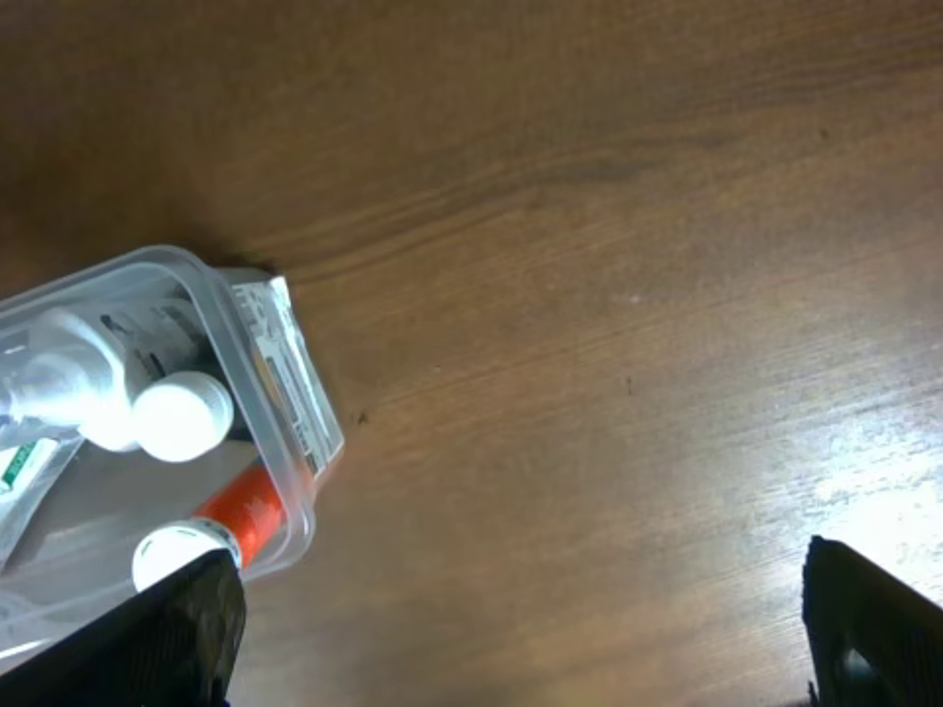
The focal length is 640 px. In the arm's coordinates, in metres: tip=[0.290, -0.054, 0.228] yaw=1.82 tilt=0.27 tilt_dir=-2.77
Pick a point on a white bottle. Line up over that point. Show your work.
White bottle: pixel (55, 389)
Spot straight below the gripper: (516, 347)
Error right in the picture ≈ -0.155 m
Error up in the picture ≈ 0.003 m
Picture right, in the arm's axes = (cos(yaw), sin(yaw)) = (cos(1.82), sin(1.82)) = (-0.247, 0.969)
Picture up, in the arm's axes = (-sin(yaw), cos(yaw)) = (-0.969, -0.247)
Move = error right · picture right + error up · picture up = -0.155 · (-0.247, 0.969) + 0.003 · (-0.969, -0.247) = (0.035, -0.151) m
Target = tip + move = (0.290, -0.054) + (0.035, -0.151) = (0.325, -0.205) m
Length of the move = √(0.035² + (-0.151)²) = 0.155 m
Already lined up (within 0.02 m)? 0.155 ≥ 0.02, so no
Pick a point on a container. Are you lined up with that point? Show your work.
Container: pixel (120, 493)
Spot straight below the gripper: (516, 347)
Error right in the picture ≈ -0.222 m
Error up in the picture ≈ -0.085 m
Picture right, in the arm's axes = (cos(yaw), sin(yaw)) = (cos(1.82), sin(1.82)) = (-0.247, 0.969)
Picture up, in the arm's axes = (-sin(yaw), cos(yaw)) = (-0.969, -0.247)
Move = error right · picture right + error up · picture up = -0.222 · (-0.247, 0.969) + (-0.085) · (-0.969, -0.247) = (0.137, -0.194) m
Target = tip + move = (0.290, -0.054) + (0.137, -0.194) = (0.427, -0.248) m
Length of the move = √(0.137² + (-0.194)²) = 0.237 m
Lined up (within 0.02 m)? 0.237 ≥ 0.02, so no
